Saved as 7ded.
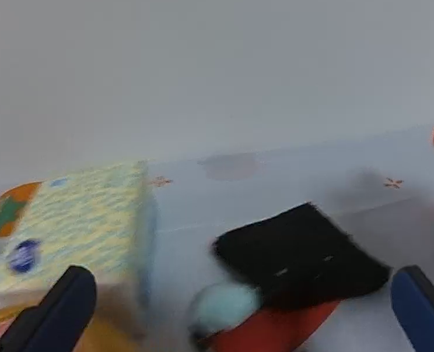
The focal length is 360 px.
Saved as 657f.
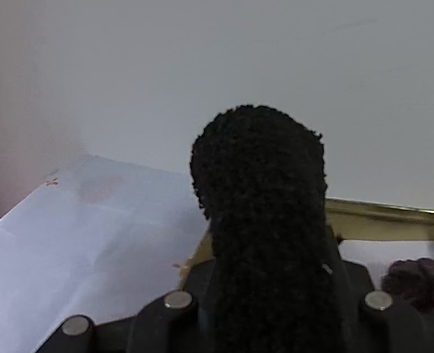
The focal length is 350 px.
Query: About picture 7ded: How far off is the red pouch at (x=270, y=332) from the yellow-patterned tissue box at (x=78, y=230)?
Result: Best guess: 0.13 metres.
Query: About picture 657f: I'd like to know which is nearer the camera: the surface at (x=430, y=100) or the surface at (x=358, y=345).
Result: Going with the surface at (x=358, y=345).
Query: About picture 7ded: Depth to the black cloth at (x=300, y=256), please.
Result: Maybe 0.20 metres.
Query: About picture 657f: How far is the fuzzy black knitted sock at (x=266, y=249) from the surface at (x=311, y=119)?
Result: Just about 0.25 metres.
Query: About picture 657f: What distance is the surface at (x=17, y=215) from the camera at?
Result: Close to 0.32 metres.
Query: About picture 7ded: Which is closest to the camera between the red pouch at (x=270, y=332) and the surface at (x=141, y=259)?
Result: I'd say the red pouch at (x=270, y=332).
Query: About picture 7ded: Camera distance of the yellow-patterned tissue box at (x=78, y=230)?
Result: Roughly 0.21 metres from the viewpoint.
